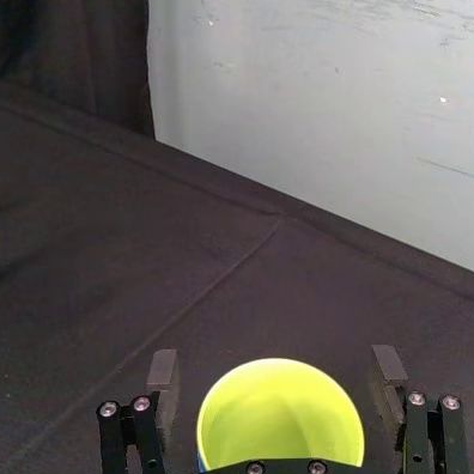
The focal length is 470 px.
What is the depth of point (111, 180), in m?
0.502
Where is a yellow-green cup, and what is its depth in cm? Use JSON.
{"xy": [272, 408], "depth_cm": 21.2}
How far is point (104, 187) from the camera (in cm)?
49.1
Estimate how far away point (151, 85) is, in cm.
94.9
